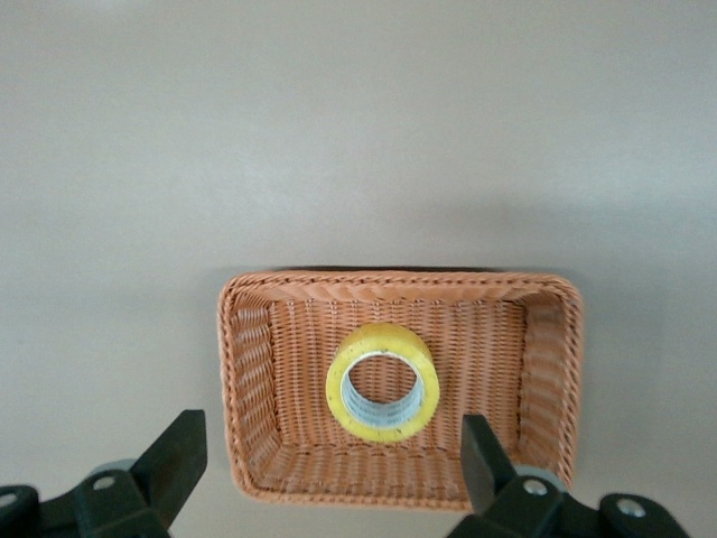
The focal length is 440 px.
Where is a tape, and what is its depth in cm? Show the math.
Position in the image: (372, 420)
Endpoints: (382, 323), (382, 442)
Apparent size = 442 − 323 = 119 px
True size ≈ 12.2 cm
Depth = focal length × true size / apparent size = 440 × 12.2 / 119 = 45.1 cm
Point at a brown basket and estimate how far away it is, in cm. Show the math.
Position in the image: (501, 333)
Endpoints: (223, 388), (578, 392)
Apparent size = √((578 − 223)² + (392 − 388)²) = 355 px
True size ≈ 34.6 cm
Depth = focal length × true size / apparent size = 440 × 34.6 / 355 = 42.9 cm
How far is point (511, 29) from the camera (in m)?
0.421
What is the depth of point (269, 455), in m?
0.488
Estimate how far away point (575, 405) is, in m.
0.411
